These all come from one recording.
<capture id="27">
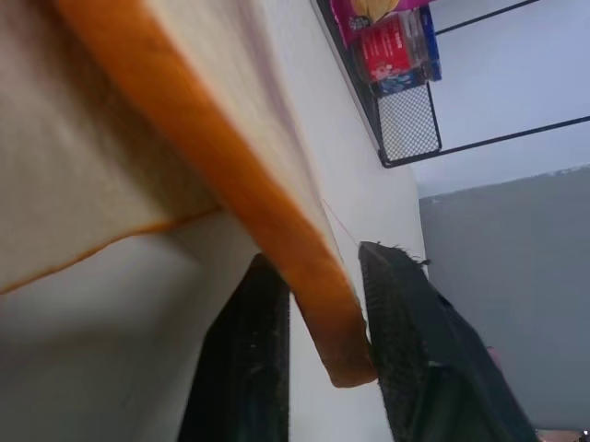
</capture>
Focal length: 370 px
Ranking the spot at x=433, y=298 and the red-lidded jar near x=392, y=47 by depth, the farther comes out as the red-lidded jar near x=392, y=47.
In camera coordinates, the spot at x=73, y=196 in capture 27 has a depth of 0.072m.
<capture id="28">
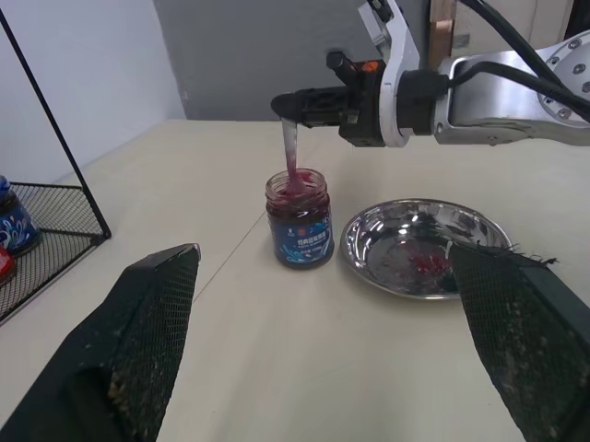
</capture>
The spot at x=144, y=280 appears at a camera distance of 0.071m.
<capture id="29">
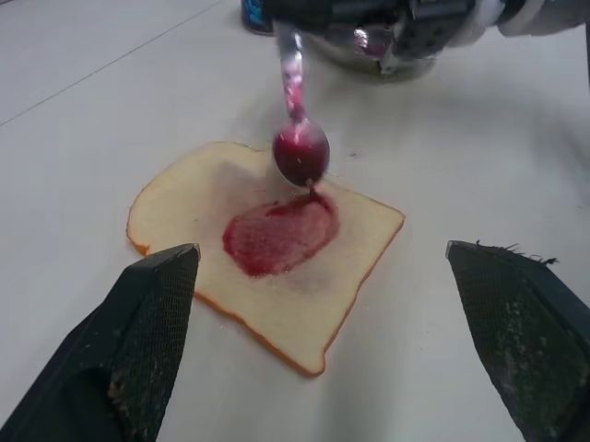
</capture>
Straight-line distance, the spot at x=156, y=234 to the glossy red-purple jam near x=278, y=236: 0.066m.
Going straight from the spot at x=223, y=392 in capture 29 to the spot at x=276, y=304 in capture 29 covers 0.043m.
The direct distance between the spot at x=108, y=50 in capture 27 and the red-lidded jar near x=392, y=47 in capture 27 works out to 0.359m.
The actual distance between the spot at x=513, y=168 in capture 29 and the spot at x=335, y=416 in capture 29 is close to 0.216m.
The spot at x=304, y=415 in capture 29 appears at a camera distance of 0.148m.
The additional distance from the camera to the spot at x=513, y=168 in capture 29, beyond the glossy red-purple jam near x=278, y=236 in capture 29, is 0.067m.
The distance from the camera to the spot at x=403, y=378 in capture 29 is 0.160m.
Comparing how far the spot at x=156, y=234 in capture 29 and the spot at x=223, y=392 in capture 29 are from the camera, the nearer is the spot at x=223, y=392 in capture 29.
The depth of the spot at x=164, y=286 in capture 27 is 0.082m.
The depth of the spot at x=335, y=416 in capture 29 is 0.149m.
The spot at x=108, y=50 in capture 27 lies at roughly 0.061m from the camera.
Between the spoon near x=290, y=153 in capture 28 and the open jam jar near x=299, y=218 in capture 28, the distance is 0.060m.
